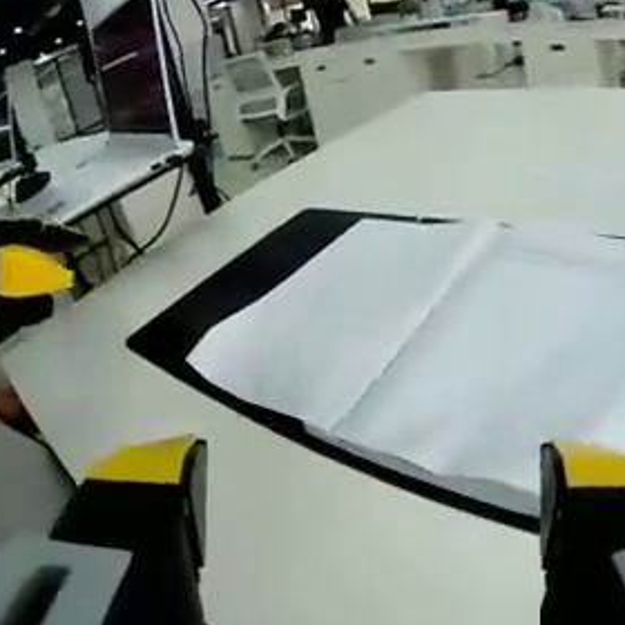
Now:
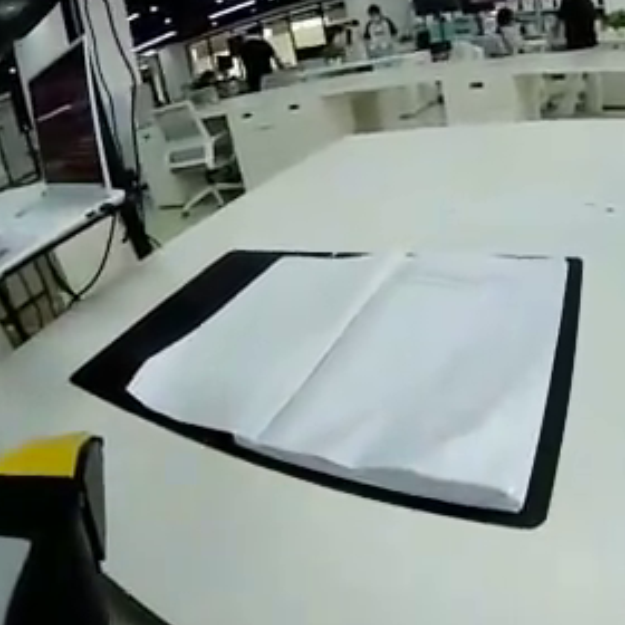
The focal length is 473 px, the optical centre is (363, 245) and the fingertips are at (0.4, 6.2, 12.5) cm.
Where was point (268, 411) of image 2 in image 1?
[346, 398]
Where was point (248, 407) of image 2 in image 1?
[323, 391]
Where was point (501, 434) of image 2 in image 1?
[605, 443]
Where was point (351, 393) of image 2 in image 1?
[440, 383]
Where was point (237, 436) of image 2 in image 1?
[309, 424]
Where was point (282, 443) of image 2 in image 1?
[360, 437]
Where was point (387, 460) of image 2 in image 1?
[479, 468]
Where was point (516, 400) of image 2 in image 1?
[621, 403]
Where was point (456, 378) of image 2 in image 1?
[557, 373]
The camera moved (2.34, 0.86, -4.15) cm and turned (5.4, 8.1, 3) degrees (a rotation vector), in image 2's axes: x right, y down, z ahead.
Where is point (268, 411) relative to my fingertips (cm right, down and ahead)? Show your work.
Same point in image 1: (346, 398)
Lens distortion: too large to triangulate
Depth ≈ 34.2 cm
Right of the camera ≈ -7.3 cm
Down from the camera ≈ 12.8 cm
Offset = (right, down, depth) - fingertips = (-7.3, 12.8, 34.2) - (0.4, 6.2, 12.5) = (-7.7, 6.6, 21.7) cm
Is that point where the fingertips would close? no
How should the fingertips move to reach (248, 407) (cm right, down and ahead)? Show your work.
Same point in image 1: (323, 391)
Lens distortion: too large to triangulate
Depth ≈ 35.2 cm
Right of the camera ≈ -9.1 cm
Down from the camera ≈ 12.8 cm
Offset = (right, down, depth) - fingertips = (-9.1, 12.8, 35.2) - (0.4, 6.2, 12.5) = (-9.5, 6.6, 22.7) cm
Is that point where the fingertips would close? no
